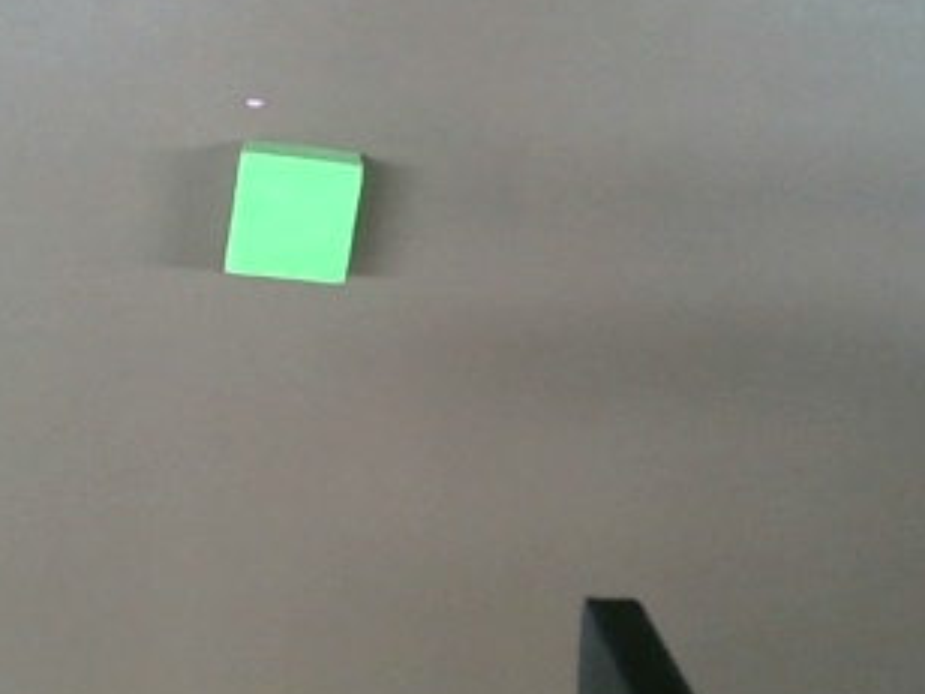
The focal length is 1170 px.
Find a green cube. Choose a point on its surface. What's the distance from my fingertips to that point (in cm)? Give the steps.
Where the fingertips would meet: at (239, 657), depth ≈ 16.4 cm
Green cube: at (292, 220), depth ≈ 56.8 cm
Ahead = object depth - fingertip depth = 56.8 - 16.4 = 40.4 cm
Right of the fingertips ≈ 0.1 cm
Down from the fingertips ≈ -6.1 cm
Total distance = √(ahead² + right² + down²) = √(40.4² + 0.1² + (-6.1)²) = 40.9 cm
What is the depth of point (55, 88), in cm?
61.5
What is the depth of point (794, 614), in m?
0.657
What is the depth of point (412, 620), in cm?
66.0
